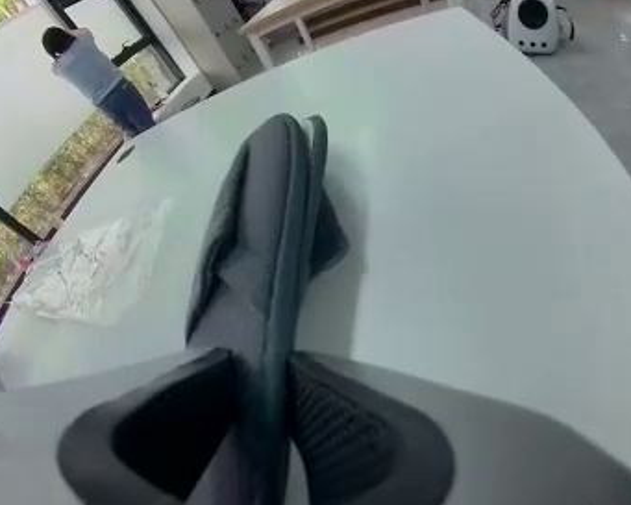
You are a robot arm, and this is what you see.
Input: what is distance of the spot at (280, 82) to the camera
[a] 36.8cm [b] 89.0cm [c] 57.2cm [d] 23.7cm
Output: [a]
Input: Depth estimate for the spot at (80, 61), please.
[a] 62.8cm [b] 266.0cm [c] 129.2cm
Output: [c]
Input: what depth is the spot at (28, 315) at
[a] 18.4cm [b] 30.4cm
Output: [b]
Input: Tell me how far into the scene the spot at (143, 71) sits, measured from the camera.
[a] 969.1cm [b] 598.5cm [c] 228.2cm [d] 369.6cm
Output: [c]
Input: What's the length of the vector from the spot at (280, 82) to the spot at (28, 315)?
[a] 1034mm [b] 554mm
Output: [b]
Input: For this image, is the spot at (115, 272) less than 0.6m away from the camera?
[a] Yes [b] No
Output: [a]
